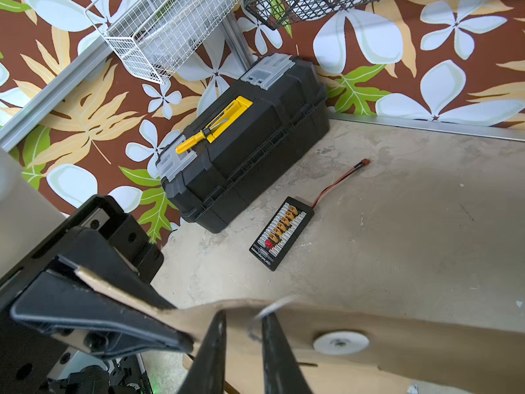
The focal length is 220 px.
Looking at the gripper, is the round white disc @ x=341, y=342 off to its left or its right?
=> right
